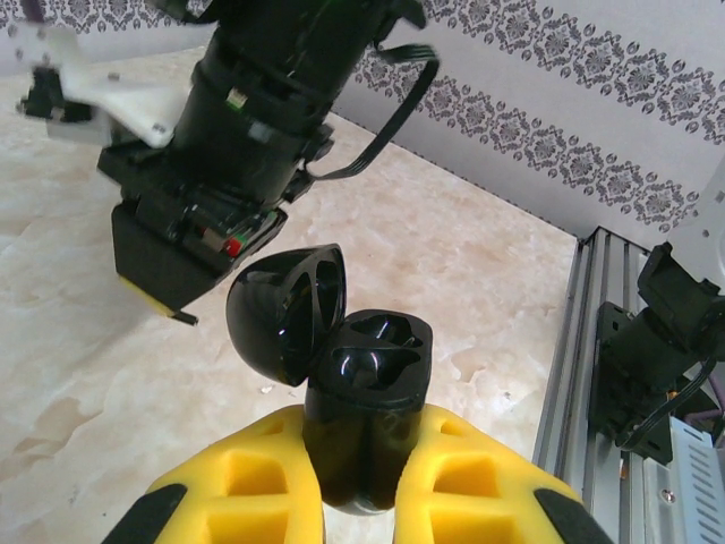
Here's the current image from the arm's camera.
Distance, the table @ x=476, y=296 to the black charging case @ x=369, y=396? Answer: 0.424 m.
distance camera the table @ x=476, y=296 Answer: 0.475 m.
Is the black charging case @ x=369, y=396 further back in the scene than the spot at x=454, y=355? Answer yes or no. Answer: No.
